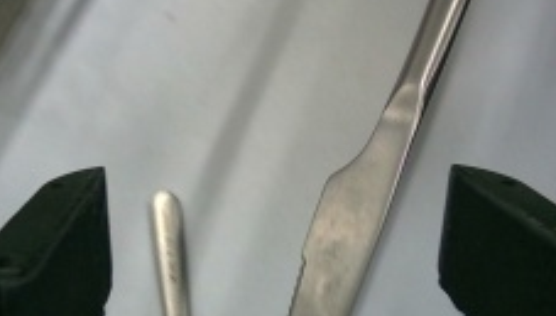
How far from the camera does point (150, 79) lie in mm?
239

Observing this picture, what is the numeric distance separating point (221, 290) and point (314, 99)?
0.096 metres

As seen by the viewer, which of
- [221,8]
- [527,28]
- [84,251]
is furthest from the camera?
[527,28]

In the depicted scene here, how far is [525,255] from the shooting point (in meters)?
0.082

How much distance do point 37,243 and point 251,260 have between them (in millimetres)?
160

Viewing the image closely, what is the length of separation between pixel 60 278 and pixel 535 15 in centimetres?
27.1

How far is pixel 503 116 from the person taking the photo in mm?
261

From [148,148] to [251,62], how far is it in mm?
62

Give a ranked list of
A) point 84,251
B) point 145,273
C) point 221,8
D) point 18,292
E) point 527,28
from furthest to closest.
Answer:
point 527,28
point 221,8
point 145,273
point 84,251
point 18,292

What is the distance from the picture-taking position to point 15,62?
9.11 inches

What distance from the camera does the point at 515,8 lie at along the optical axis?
0.275m

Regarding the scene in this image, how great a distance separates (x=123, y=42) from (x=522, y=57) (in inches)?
7.56

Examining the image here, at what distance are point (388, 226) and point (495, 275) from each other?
15.3 cm

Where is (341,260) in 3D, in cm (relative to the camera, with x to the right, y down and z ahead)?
(1.9, 3.2, 16.6)

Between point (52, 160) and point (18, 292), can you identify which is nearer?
point (18, 292)

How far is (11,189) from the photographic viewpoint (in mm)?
219

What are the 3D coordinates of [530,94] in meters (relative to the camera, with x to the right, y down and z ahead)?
(0.120, -0.030, 0.265)

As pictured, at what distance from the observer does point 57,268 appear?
0.242ft

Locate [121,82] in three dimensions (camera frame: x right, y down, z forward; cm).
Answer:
(-7.2, -3.4, 23.7)

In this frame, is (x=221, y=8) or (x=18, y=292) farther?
(x=221, y=8)

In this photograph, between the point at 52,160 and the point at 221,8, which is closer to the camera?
the point at 52,160

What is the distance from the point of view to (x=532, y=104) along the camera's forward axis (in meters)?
0.264

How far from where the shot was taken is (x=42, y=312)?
70 millimetres
